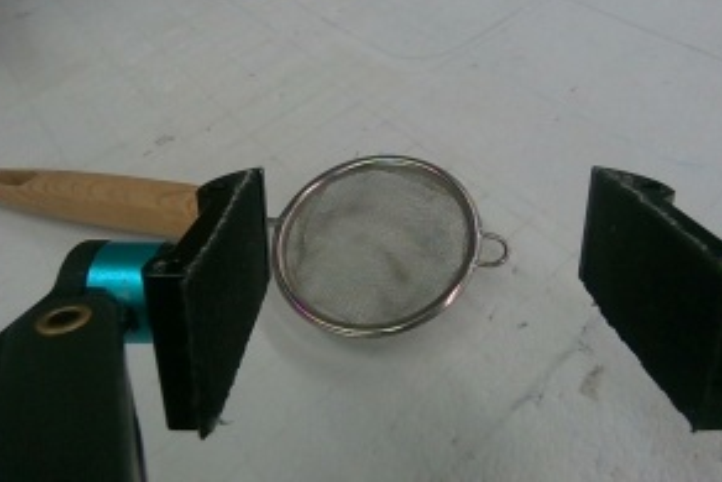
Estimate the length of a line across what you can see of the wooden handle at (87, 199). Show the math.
True span ≈ 1.9 cm
Edges: (85, 223), (91, 174)
Span in pixels = sqrt((91 - 85)^2 + (223 - 174)^2) = 49 px
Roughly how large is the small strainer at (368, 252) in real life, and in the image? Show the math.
True span ≈ 6.9 cm
Edges: (294, 308), (458, 184)
Span in pixels = sqrt((458 - 294)^2 + (308 - 184)^2) = 206 px
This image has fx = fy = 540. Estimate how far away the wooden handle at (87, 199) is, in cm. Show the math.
Depth = focal length * true span / span in pixels = 540 * 1.9 / 49 = 20.9 cm
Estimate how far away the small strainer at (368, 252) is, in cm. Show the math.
Depth = focal length * true span / span in pixels = 540 * 6.9 / 206 = 18.1 cm
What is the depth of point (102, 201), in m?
0.200
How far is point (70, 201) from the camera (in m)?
0.206
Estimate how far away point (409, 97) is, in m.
0.247
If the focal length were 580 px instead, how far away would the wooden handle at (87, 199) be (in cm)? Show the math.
Depth = focal length * true span / span in pixels = 580 * 1.9 / 49 = 22.5 cm
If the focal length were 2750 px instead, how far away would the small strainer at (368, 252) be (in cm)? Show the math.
Depth = focal length * true span / span in pixels = 2750 * 6.9 / 206 = 92.1 cm
